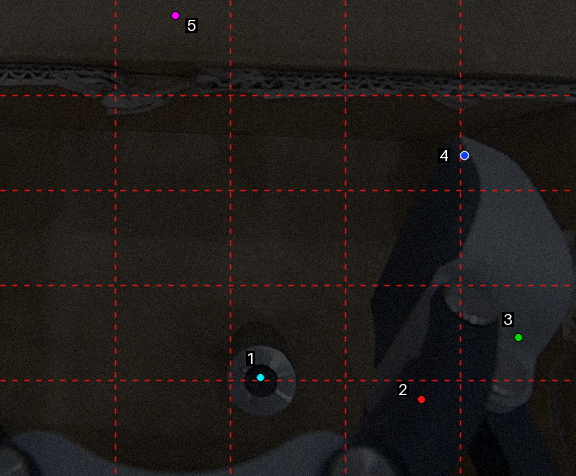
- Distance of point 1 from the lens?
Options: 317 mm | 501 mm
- 317 mm
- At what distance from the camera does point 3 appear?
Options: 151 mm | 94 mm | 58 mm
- 94 mm
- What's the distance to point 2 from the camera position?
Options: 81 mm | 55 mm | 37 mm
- 81 mm
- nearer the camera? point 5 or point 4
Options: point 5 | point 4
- point 4
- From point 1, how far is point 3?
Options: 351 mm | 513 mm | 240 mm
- 240 mm
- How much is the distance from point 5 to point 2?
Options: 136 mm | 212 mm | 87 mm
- 136 mm
